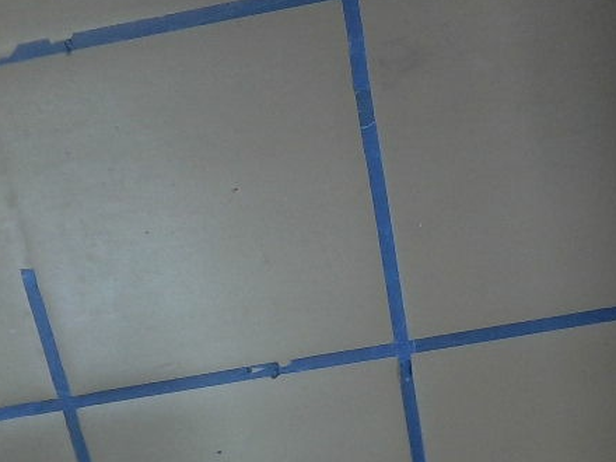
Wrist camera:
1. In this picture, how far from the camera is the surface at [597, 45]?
41.4 cm
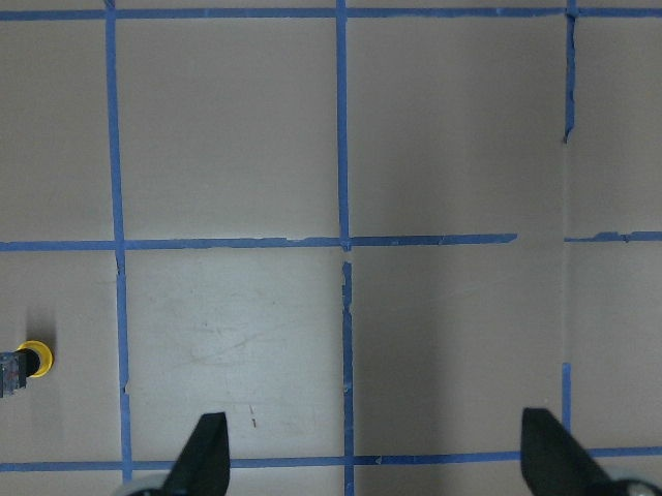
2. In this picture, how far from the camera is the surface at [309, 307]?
51.7 cm
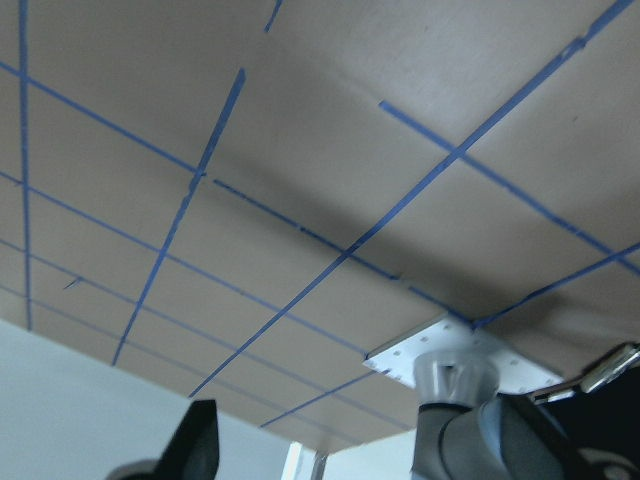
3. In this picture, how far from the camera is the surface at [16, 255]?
94.7 cm
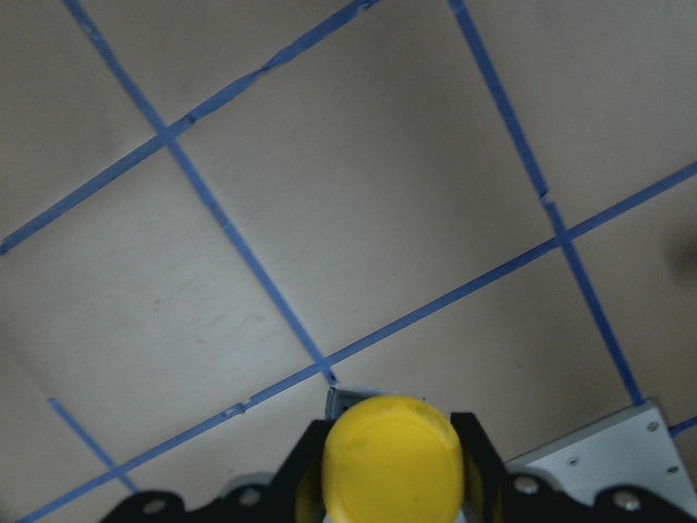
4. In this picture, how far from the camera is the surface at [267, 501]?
10.8 cm
